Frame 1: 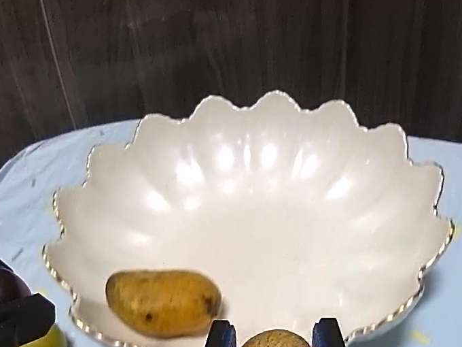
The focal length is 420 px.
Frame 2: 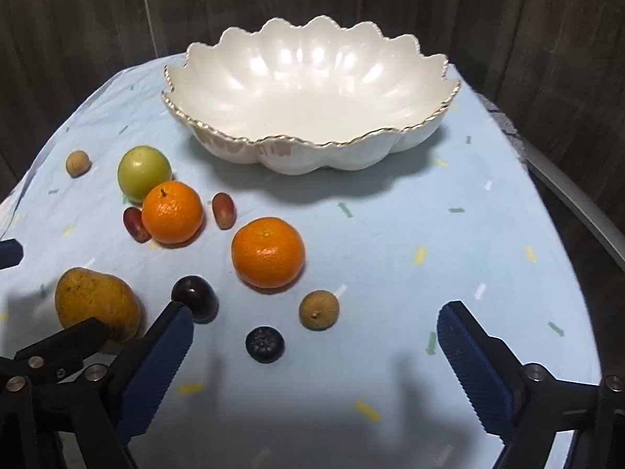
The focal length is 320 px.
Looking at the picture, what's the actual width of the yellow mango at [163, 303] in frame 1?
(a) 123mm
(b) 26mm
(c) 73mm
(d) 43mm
(d) 43mm
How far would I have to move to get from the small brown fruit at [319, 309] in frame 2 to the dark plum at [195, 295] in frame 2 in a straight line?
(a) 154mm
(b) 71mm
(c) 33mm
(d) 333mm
(b) 71mm
